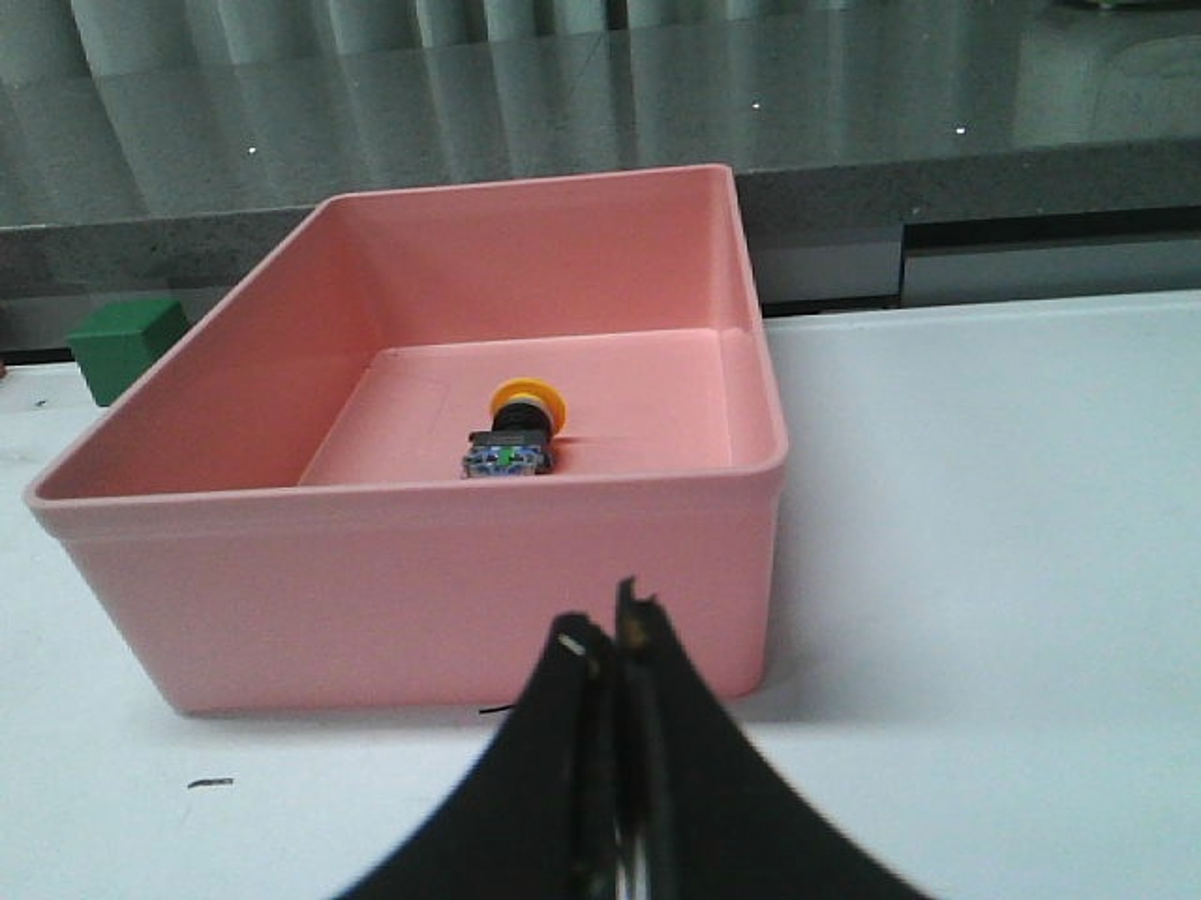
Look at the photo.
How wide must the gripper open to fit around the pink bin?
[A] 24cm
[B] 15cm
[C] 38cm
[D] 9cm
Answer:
A
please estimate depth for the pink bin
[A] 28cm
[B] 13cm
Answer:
A
